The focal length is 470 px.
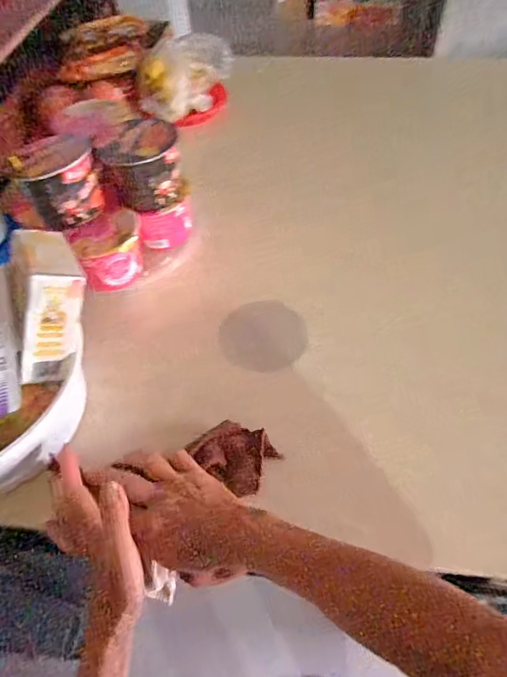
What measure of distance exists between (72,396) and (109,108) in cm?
39.1

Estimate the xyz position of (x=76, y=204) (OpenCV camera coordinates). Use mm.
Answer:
(-206, -156, 546)

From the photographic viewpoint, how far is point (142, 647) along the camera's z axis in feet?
3.78

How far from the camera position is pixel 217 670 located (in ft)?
3.74

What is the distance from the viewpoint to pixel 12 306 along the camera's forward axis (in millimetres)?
419

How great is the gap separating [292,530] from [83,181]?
436 mm

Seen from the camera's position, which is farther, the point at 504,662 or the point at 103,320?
the point at 103,320

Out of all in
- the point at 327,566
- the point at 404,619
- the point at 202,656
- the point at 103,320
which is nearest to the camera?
the point at 404,619

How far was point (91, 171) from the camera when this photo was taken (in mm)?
546

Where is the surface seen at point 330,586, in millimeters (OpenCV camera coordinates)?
(58, 187, 355)

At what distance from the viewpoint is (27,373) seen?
1.404 feet

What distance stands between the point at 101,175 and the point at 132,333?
190 mm

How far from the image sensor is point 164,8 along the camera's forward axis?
7.939ft

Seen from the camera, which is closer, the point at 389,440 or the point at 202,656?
the point at 389,440

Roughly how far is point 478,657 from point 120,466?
0.31 m

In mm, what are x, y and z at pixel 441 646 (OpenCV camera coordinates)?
(123, 202, 309)

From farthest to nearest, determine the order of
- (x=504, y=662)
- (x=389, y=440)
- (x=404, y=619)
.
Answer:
(x=389, y=440) → (x=404, y=619) → (x=504, y=662)

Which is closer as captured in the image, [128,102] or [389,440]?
[389,440]

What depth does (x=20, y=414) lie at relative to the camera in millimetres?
437

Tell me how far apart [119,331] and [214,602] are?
95.1cm

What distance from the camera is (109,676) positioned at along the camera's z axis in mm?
334

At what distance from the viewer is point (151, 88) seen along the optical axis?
2.657 ft

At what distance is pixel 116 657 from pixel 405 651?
0.20 meters
